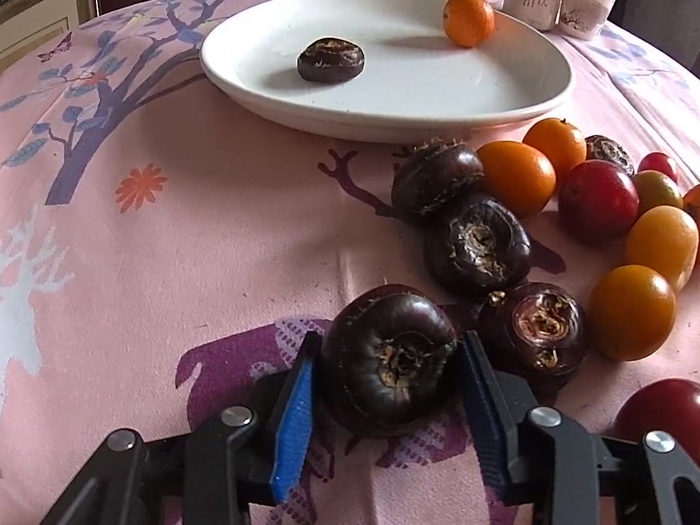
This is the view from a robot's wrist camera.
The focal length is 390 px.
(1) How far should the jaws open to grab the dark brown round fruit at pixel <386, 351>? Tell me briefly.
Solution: Close to 1.7 inches.
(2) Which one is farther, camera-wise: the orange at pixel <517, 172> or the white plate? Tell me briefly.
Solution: the white plate
